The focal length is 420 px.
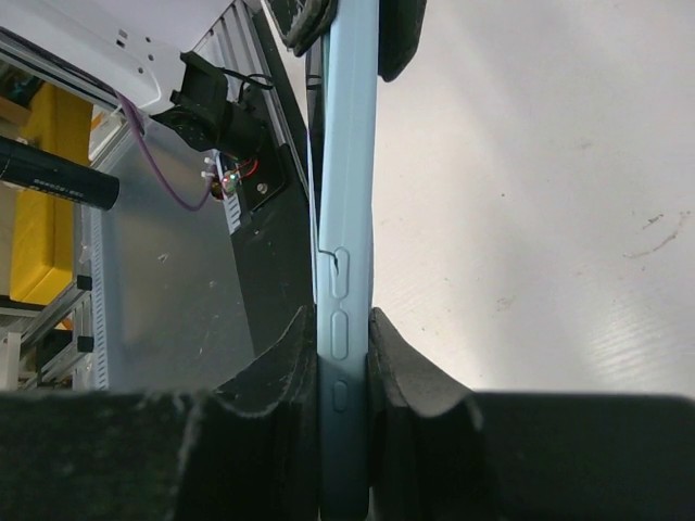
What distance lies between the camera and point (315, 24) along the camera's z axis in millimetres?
110

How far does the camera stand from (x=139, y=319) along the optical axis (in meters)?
0.657

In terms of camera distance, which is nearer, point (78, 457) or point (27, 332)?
point (78, 457)

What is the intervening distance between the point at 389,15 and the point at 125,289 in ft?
2.335

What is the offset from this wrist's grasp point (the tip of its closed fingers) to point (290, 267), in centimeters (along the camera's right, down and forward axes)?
(-6.6, -1.3, 33.6)

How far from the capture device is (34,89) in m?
2.811

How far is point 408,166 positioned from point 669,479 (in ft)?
1.341

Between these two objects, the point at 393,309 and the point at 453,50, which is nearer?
the point at 393,309

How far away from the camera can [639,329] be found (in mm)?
280

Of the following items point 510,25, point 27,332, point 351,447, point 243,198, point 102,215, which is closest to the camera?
point 351,447

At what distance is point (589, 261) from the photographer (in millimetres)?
307

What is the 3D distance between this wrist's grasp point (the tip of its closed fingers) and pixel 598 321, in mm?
230

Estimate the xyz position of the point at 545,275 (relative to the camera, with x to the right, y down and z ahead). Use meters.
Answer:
(0.151, 0.009, 0.322)

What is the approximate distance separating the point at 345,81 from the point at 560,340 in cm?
27.7

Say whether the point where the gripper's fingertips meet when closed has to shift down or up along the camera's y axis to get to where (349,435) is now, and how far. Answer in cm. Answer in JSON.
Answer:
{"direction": "down", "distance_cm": 1.9}

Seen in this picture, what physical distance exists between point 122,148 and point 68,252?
5.403 feet

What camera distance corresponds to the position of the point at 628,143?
31.0 cm

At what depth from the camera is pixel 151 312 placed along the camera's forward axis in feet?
2.102

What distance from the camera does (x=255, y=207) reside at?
54.1 cm

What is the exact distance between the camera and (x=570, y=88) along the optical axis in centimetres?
34.4

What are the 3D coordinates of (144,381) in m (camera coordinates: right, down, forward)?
(-0.297, 0.172, 0.610)

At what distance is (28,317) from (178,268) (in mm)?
2381

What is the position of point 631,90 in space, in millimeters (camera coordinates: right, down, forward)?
(214, -131, 317)

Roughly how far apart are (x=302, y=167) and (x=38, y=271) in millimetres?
2135

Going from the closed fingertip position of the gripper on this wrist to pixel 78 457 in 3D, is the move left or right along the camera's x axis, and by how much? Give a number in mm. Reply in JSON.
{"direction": "left", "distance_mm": 18}

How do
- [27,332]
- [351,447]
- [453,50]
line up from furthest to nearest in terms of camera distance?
1. [27,332]
2. [453,50]
3. [351,447]
